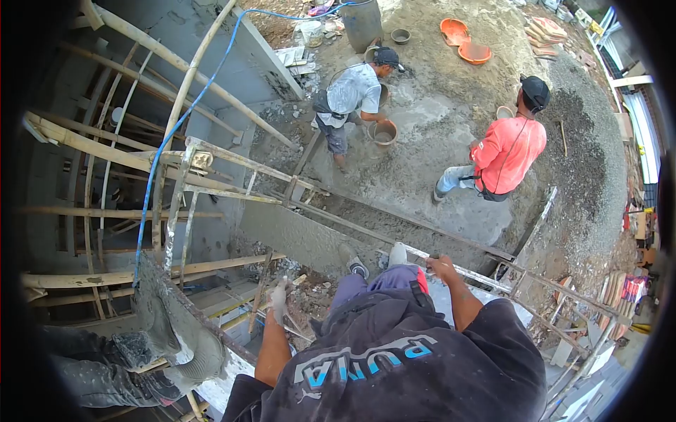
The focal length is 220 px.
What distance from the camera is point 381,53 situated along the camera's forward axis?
1.224 metres

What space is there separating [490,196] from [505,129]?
534 millimetres

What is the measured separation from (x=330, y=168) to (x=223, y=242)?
6.278ft

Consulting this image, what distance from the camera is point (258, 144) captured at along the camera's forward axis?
271.9cm

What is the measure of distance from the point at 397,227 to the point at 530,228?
1.547 metres

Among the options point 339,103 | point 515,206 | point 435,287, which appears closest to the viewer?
point 435,287

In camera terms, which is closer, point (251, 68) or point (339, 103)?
point (339, 103)

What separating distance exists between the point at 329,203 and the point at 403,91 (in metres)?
1.561

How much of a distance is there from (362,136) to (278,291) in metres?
2.043

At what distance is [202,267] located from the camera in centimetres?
121.9

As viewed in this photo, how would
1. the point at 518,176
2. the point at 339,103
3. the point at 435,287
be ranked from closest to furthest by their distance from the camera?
the point at 518,176 < the point at 435,287 < the point at 339,103

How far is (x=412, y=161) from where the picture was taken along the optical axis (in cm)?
207.0

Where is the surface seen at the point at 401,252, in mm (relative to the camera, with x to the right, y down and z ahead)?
(354, 290, 1263)

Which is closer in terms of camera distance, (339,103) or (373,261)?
(373,261)

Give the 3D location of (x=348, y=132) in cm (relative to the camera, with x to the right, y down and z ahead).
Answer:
(5.4, -79.4, 228.6)

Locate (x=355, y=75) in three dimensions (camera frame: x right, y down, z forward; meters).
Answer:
(0.083, -0.917, 1.336)

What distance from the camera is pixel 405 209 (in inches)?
77.65

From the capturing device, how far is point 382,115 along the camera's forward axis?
65.15 inches

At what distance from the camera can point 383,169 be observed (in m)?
2.111

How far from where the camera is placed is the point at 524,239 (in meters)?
1.643

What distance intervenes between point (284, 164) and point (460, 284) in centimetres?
250.1

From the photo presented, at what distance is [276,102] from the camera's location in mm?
2693

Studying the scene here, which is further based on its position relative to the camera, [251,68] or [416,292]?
[251,68]
